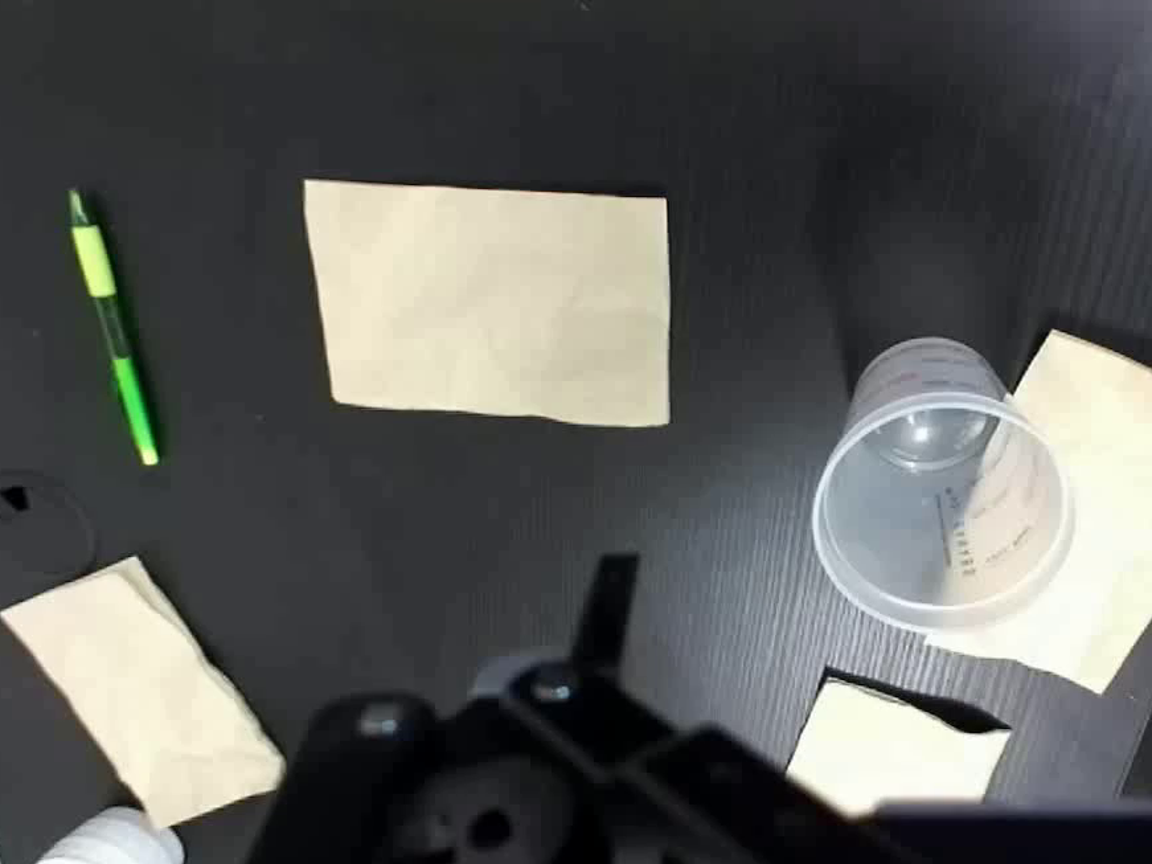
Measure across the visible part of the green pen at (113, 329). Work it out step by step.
Physical size ≈ 14.0 cm
Edge pixels: (74, 190), (152, 465)
Apparent size = √((152 - 74)² + (465 - 190)²) = 286 px
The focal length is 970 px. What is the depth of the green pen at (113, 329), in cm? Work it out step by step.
Depth = focal length · physical size / apparent size = 970 · 14.0 / 286 = 47.5 cm
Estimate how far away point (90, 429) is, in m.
0.52
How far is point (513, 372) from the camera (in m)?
0.47
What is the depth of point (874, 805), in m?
0.55
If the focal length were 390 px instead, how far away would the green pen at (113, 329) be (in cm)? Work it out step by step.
Depth = focal length · physical size / apparent size = 390 · 14.0 / 286 = 19.1 cm
